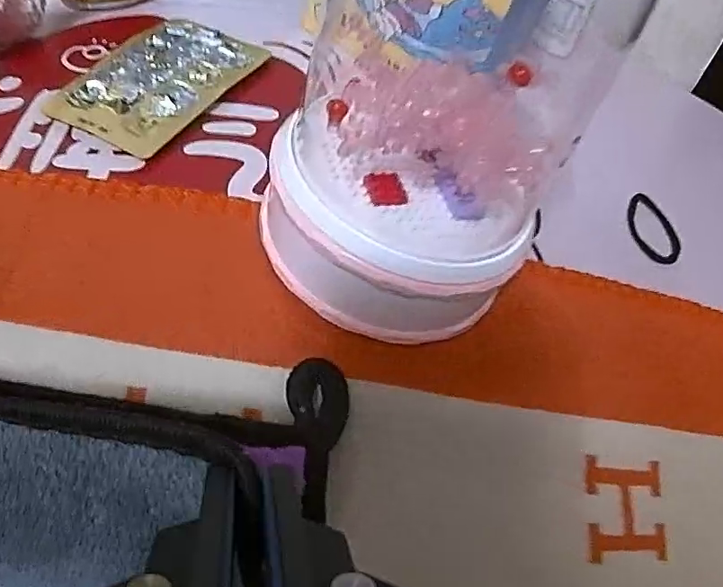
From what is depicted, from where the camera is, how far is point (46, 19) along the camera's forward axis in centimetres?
28.0

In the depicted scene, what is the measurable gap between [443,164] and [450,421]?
89 mm

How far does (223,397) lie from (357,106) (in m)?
0.103

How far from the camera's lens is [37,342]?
0.166m

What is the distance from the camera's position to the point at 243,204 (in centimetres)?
22.5

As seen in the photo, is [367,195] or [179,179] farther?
[179,179]

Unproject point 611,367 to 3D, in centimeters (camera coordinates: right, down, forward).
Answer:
(11.6, 3.1, 23.2)

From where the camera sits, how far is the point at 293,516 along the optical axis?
3.70 inches

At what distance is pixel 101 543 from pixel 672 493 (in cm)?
22.7

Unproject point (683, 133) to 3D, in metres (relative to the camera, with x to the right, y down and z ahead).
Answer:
(0.290, -0.141, 0.411)

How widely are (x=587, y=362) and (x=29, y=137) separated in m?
0.277

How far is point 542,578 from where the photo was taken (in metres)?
0.171

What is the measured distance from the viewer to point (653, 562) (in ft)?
0.609

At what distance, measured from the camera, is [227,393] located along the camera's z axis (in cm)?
17.7

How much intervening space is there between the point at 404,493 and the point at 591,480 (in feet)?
0.270

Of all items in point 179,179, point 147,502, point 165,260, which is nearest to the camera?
point 147,502

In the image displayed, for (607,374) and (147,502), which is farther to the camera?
(607,374)

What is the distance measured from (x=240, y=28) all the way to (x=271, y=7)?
0.040 metres

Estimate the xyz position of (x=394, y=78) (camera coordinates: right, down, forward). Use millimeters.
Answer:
(11, -61, 149)

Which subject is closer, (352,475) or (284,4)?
(352,475)

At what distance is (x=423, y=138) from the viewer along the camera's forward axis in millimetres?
166

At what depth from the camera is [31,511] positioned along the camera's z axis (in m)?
0.126

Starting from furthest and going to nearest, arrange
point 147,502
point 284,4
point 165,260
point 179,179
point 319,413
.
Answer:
1. point 284,4
2. point 179,179
3. point 165,260
4. point 319,413
5. point 147,502
